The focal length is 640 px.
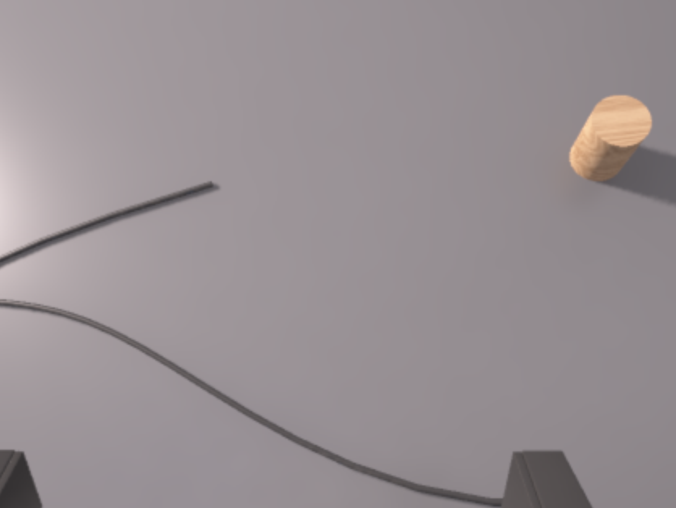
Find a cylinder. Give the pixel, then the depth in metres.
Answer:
(610, 138), 0.281 metres

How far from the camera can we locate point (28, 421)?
0.966 ft

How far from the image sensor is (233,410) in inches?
11.38

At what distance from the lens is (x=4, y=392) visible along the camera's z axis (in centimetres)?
30.0

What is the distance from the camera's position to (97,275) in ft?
1.04

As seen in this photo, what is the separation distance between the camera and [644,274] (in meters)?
0.29

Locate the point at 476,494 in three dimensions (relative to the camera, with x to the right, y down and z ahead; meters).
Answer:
(0.059, 0.103, 0.270)

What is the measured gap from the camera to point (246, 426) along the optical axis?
0.29 meters

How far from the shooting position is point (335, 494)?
0.27 m

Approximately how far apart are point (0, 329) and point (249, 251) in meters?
0.13

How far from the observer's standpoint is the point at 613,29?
33.8 centimetres

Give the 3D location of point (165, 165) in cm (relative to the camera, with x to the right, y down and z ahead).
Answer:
(-9.0, -4.5, 33.3)
